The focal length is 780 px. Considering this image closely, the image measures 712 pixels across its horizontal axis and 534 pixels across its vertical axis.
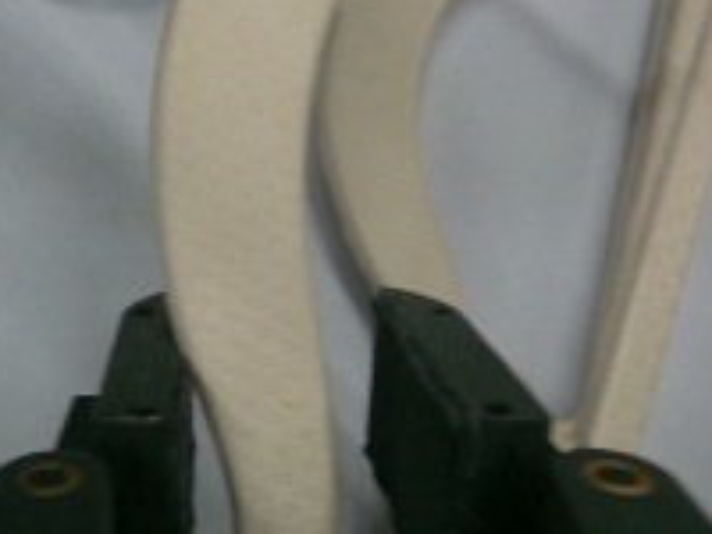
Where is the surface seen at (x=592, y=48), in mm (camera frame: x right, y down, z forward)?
(50, -48, 183)

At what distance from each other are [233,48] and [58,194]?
71mm

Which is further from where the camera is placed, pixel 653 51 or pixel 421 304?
pixel 653 51

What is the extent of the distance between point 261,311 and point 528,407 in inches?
1.05

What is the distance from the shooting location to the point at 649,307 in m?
0.153

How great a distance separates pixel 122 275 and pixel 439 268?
0.057 metres

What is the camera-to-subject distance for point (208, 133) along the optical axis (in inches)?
3.00

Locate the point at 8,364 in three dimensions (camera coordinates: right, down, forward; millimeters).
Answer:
(-56, 16, 118)

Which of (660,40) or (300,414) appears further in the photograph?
(660,40)

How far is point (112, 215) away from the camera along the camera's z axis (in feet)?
0.444

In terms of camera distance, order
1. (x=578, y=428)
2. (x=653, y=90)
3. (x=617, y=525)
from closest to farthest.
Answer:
1. (x=617, y=525)
2. (x=578, y=428)
3. (x=653, y=90)

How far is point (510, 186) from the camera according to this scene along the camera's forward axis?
0.160 m

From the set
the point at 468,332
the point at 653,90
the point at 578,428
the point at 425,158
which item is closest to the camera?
the point at 468,332

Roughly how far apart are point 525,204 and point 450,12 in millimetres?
49

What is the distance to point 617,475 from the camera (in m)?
0.073

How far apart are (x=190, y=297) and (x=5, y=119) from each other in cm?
8.7

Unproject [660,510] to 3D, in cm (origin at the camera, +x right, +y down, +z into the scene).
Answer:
(2.4, 2.0, 6.7)

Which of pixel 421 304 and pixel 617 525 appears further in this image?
pixel 421 304

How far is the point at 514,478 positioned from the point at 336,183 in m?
0.086

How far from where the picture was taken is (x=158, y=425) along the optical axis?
0.067 meters

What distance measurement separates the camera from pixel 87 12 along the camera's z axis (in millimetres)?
155

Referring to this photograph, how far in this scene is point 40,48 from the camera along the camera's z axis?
14.8cm

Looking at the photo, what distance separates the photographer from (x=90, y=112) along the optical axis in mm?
144
